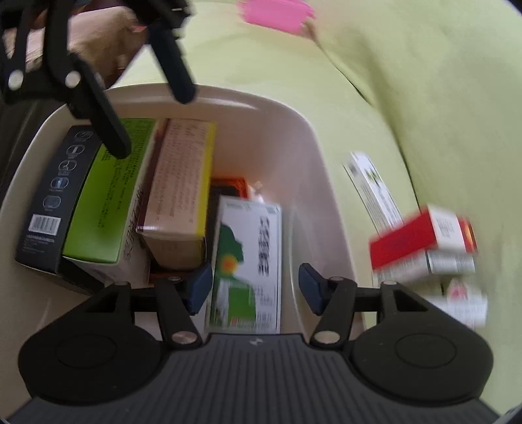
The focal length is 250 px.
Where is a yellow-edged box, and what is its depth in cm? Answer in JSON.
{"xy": [182, 182], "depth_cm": 15.7}
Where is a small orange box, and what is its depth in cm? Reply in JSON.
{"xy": [228, 184], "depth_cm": 25.8}
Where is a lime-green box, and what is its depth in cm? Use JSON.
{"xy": [107, 202], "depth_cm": 13.2}
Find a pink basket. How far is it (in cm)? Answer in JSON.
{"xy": [277, 14], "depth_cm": 62.1}
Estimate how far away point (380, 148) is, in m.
0.42
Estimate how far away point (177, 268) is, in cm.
19.3
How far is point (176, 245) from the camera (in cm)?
15.2
